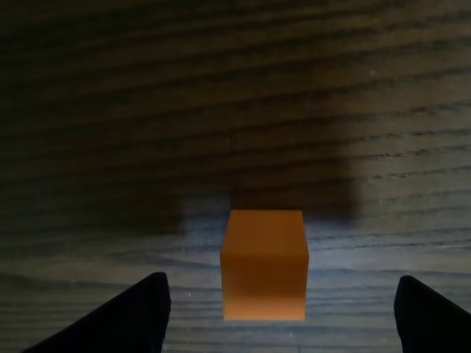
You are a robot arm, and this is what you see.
you need to point at the orange cube at (265,266) - up or down in your camera picture?

up

Say the depth of the orange cube at (265,266). I need it in centimetres. A rough figure will do. Number only.

9

